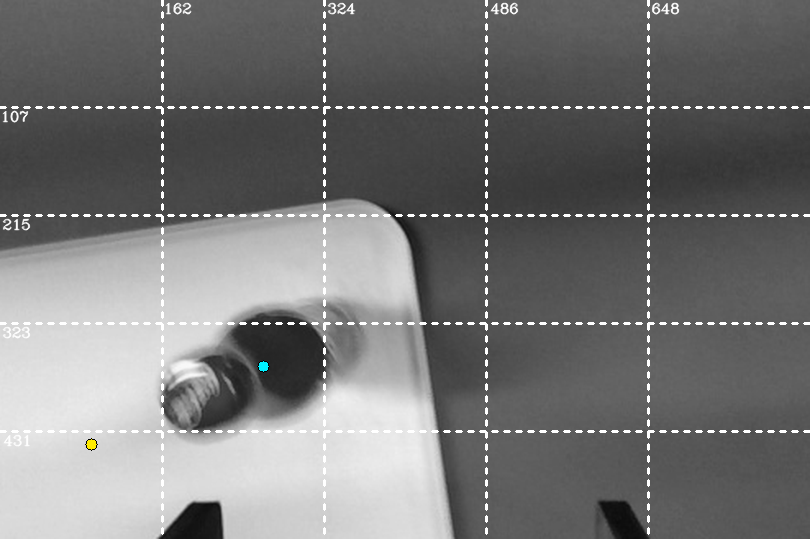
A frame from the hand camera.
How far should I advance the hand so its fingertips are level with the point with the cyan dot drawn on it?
10.7cm

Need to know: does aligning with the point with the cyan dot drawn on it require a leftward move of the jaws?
yes

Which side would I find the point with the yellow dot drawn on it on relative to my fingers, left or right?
left

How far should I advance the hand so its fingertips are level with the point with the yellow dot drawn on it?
22.5cm

